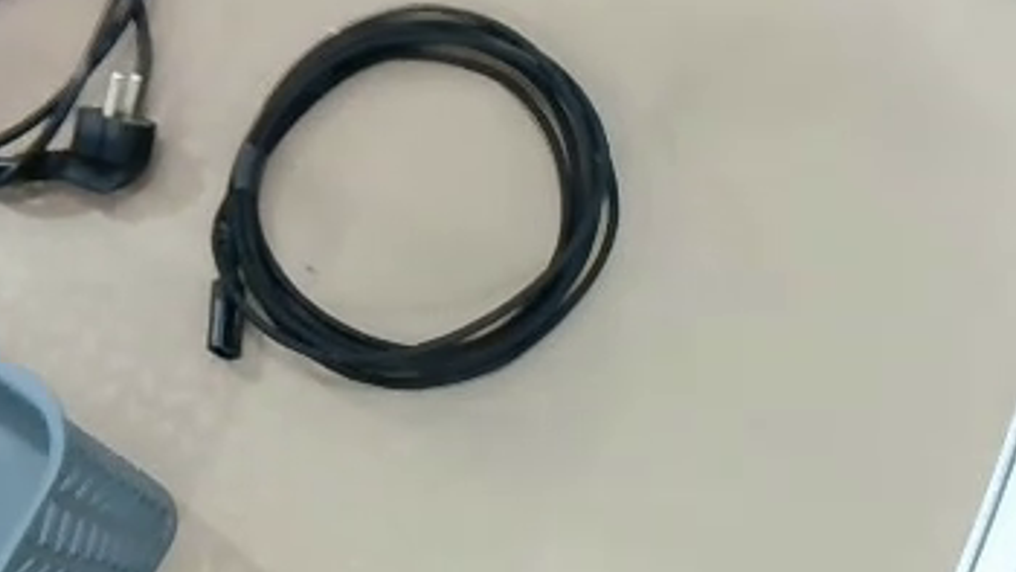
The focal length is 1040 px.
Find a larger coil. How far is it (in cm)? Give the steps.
Position in the image: (422, 233)
Edges: (235, 160), (613, 236)
Size in pixels = √((613 − 235)² + (236 − 160)²) = 386 px
Actual size ≈ 16.2 cm
Depth = focal length × actual size ÷ size in pixels = 1040 × 16.2 ÷ 386 = 43.6 cm
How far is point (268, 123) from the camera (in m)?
0.43
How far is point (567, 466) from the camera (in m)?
0.40
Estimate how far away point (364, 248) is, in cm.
43.2
